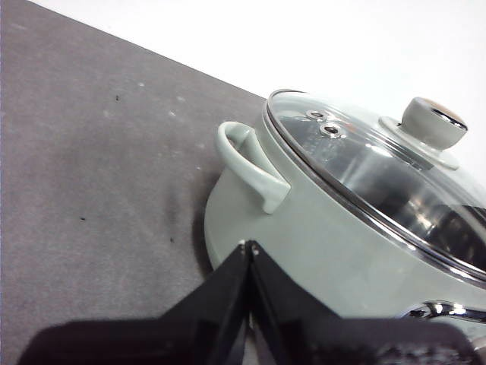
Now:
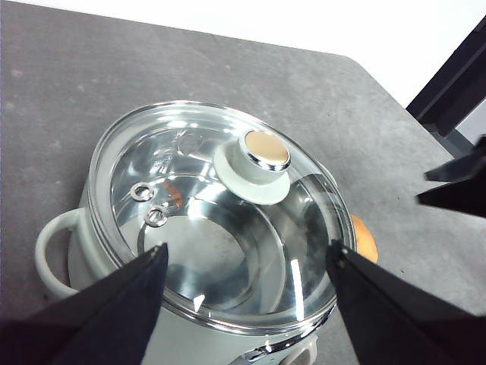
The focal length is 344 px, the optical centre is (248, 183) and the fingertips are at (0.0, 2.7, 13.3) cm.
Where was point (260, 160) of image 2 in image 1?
[442, 113]
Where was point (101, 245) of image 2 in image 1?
[278, 147]
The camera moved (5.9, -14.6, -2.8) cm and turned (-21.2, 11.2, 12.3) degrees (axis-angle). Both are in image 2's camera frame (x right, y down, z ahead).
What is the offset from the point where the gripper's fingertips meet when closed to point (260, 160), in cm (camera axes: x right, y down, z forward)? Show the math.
In image 1: (442, 113)
Lens distortion: small
With the camera's turn undone = (442, 113) rotated by (21.2, -11.2, -12.3) degrees = (352, -63)
Disparity in y = -63 - 160 = -223 px
Pixels from centre = -63 - 183 = -246 px
Depth = (focal length * move down - pixels from centre * move ahead) / disparity = (344 * (-14.6) - (-246) * (-2.8)) / (-223) = (-5022.4 - 688.8) / (-223) = -5711.2 / (-223) = 25.6 cm
Right of the camera = (x - centre x) * depth / focal length = (260 - 248) * 25.6 / 344 = 0.9 cm
Down from the camera = (y - centre y) * depth / focal length = (160 - 183) * 25.6 / 344 = -1.7 cm
Offset = (right, down, depth) - fingertips = (0.9, -1.7, 25.6) - (0.0, 2.7, 13.3) = (0.9, -4.4, 12.3) cm
Between the fingers? no
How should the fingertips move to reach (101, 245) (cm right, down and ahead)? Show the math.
In image 1: (278, 147)
Lens distortion: small
With the camera's turn undone = (278, 147) rotated by (21.2, -11.2, -12.3) degrees = (185, 8)
Disparity in y = 8 - 245 = -237 px
Pixels from centre = 8 - 183 = -175 px
Depth = (focal length * move down - pixels from centre * move ahead) / disparity = (344 * (-14.6) - (-175) * (-2.8)) / (-237) = (-5022.4 - 490) / (-237) = -5512.4 / (-237) = 23.3 cm
Right of the camera = (x - centre x) * depth / focal length = (101 - 248) * 23.3 / 344 = -10.0 cm
Down from the camera = (y - centre y) * depth / focal length = (245 - 183) * 23.3 / 344 = 4.2 cm
Offset = (right, down, depth) - fingertips = (-10.0, 4.2, 23.3) - (0.0, 2.7, 13.3) = (-10.0, 1.5, 10.0) cm
Between the fingers? no
